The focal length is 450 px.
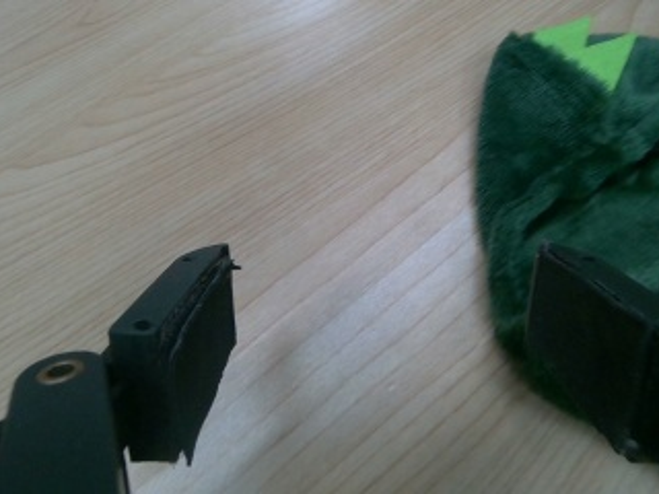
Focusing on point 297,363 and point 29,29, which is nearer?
point 297,363

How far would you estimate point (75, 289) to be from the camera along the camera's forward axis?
15.0cm

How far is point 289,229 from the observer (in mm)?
154

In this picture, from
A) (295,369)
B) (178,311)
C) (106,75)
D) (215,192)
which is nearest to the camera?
(178,311)

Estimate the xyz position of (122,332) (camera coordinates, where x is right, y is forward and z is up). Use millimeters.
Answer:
(-31, 66, -13)

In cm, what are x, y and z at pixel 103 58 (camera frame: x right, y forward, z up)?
(-9.5, 18.8, 7.9)

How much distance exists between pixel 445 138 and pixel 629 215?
0.065m

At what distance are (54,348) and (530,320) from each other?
140 mm

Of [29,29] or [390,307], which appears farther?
[29,29]

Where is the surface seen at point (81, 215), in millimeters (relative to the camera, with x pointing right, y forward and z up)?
(-89, 160, 11)

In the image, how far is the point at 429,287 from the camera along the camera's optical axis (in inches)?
5.65

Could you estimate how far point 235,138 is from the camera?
6.66 inches

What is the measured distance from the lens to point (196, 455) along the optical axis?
128mm

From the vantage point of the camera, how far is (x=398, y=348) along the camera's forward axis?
0.137m

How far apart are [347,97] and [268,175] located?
0.045 m

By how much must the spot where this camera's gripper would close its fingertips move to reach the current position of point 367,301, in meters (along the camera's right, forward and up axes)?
(0.001, 0.029, -0.010)

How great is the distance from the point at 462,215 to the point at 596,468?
8.3 cm

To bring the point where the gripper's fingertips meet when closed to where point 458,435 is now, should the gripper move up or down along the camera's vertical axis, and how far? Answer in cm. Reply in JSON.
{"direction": "down", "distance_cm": 4.6}

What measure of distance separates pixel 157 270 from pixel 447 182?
105mm

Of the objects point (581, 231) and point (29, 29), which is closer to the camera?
point (581, 231)

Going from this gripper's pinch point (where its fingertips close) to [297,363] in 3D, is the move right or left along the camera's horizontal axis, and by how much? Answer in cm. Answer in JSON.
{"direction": "left", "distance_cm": 2.0}

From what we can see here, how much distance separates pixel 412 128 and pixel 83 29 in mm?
151

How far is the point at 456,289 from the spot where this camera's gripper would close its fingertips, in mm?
42

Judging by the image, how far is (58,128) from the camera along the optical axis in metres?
0.176

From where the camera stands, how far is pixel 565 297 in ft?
0.278

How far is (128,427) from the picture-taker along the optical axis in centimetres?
6.9

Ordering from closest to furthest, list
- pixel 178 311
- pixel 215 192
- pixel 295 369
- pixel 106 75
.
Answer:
pixel 178 311 → pixel 295 369 → pixel 215 192 → pixel 106 75
